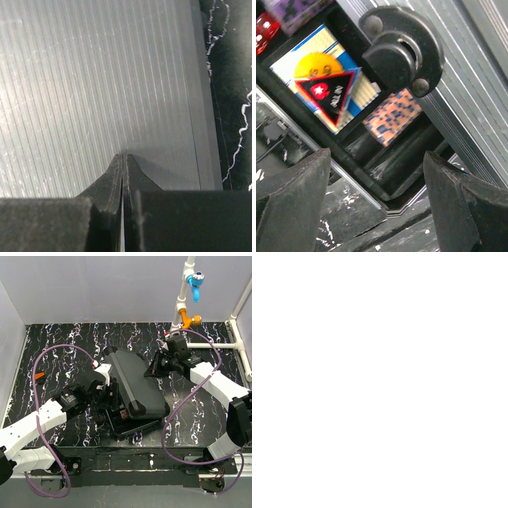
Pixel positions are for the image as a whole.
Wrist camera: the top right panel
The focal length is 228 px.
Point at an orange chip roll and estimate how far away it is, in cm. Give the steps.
Pixel: (392, 116)
Edge pixels: (381, 104), (405, 128)
Size in pixels = sqrt((405 - 381)**2 + (128 - 104)**2) = 34 px
Physical size ~ 3.8 cm
Depth = focal length * physical size / size in pixels = 228 * 3.8 / 34 = 25.5 cm
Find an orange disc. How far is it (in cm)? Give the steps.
Pixel: (316, 65)
Edge pixels: (295, 67), (337, 61)
Size in pixels = sqrt((337 - 295)**2 + (67 - 61)**2) = 42 px
Physical size ~ 4.1 cm
Depth = focal length * physical size / size in pixels = 228 * 4.1 / 42 = 22.3 cm
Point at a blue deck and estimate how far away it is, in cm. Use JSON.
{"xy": [282, 62], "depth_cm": 21.4}
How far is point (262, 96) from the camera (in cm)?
19.6
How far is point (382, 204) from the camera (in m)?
0.250
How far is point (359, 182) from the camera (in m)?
0.242
